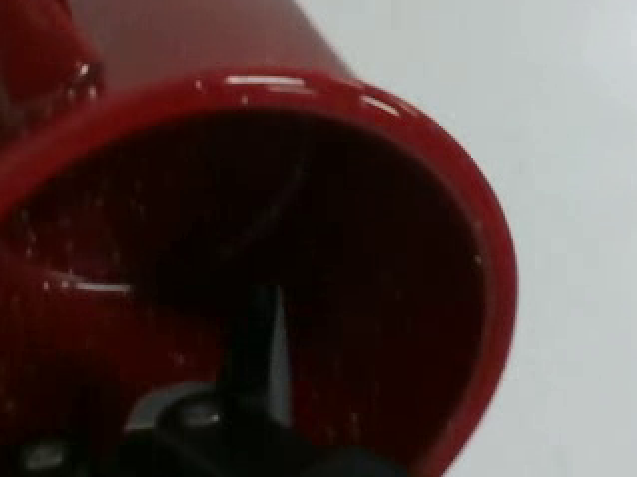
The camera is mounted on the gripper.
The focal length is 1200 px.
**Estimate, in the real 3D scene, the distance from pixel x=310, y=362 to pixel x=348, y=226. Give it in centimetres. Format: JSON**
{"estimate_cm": 2.9}

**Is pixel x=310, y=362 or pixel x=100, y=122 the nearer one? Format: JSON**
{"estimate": "pixel x=100, y=122"}

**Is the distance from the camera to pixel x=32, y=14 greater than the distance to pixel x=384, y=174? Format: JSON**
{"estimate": false}

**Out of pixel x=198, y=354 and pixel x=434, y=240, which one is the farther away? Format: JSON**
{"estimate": "pixel x=198, y=354"}

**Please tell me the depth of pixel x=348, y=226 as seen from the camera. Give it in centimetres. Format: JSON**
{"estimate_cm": 25.3}

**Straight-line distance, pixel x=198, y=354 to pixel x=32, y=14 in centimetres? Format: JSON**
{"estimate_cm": 11.2}

